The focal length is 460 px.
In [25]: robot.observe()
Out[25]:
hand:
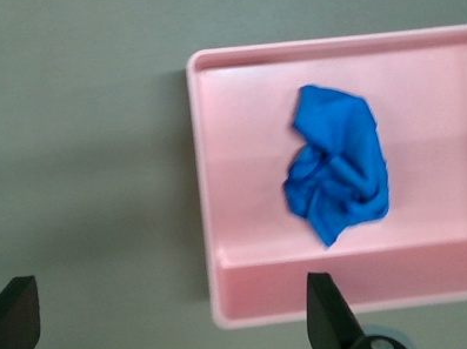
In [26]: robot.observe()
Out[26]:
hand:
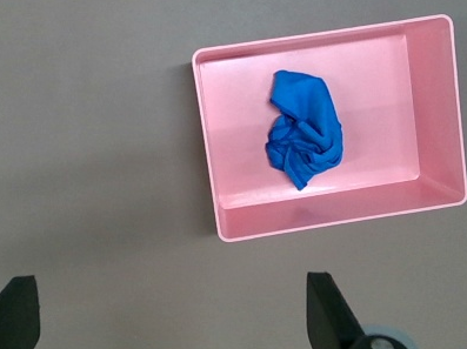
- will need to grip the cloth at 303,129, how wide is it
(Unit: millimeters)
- I'd say 97 millimeters.
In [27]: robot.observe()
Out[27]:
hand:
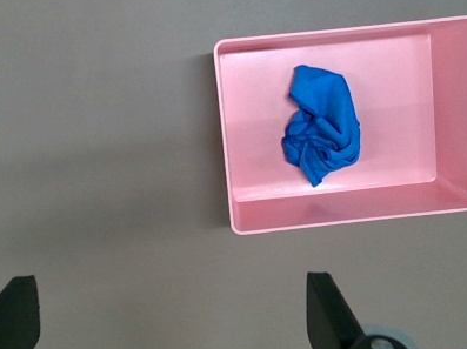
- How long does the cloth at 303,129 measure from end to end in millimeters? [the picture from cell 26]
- 158 millimeters.
